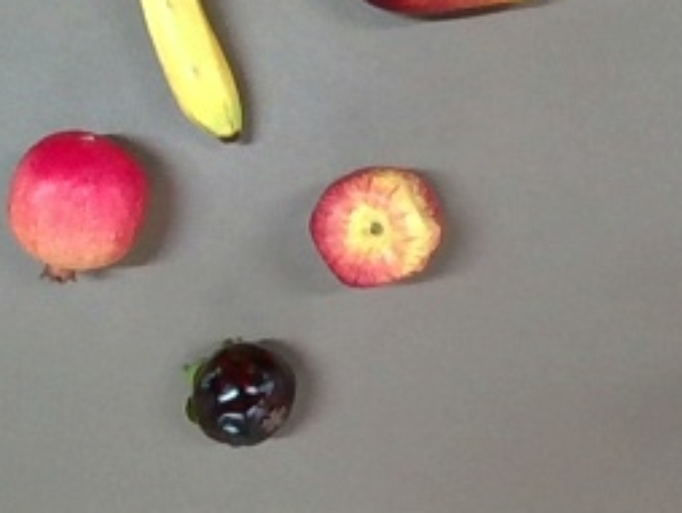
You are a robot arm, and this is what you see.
Prompt: If the plain red round fruit @ column 79, row 186 were stacked directly on top of the small dark fruit @ column 240, row 388, which way would the plain red round fruit @ column 79, row 186 have to shift sideways in the image: right or left?
A) left
B) right
Response: B

Prompt: If a tool sweeps the plain red round fruit @ column 79, row 186 leftward in the camera image, does the plain red round fruit @ column 79, row 186 get closer to the small dark fruit @ column 240, row 388?
A) no
B) yes
Response: A

